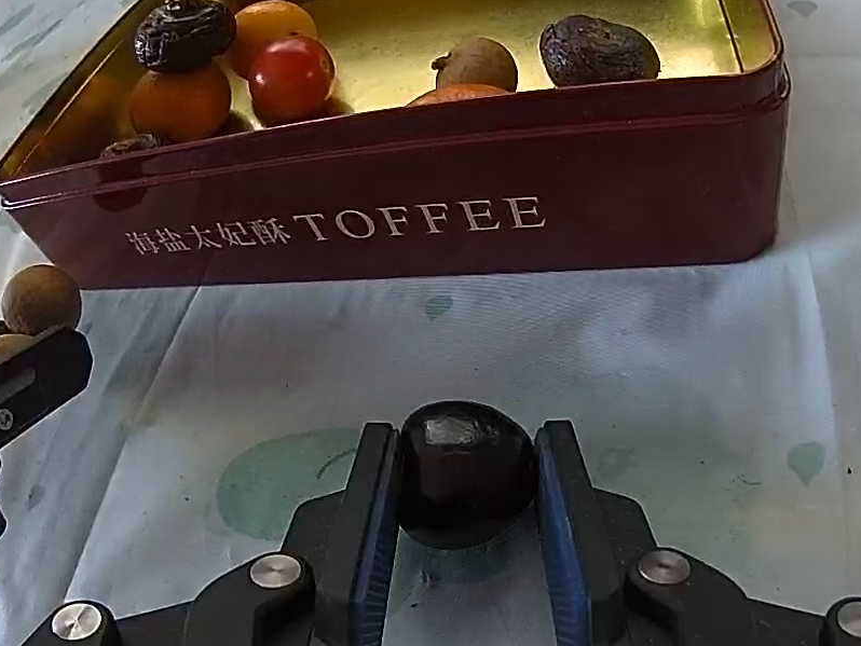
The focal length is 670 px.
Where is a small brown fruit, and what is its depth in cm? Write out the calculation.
Location: (479, 59)
Edge pixels: (436, 60), (516, 65)
Size in pixels = √((516 − 436)² + (65 − 60)²) = 80 px
Actual size ≈ 2.4 cm
Distance = focal length × actual size ÷ size in pixels = 670 × 2.4 ÷ 80 = 20.1 cm
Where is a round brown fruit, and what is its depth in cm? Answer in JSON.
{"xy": [167, 104], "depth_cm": 22.5}
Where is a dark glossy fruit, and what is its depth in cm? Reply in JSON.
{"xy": [587, 50], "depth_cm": 17.8}
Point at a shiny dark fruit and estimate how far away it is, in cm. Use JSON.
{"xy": [467, 464], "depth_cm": 11.0}
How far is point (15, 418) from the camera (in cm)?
12.9
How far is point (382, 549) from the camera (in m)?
0.092
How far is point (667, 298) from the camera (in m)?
0.146
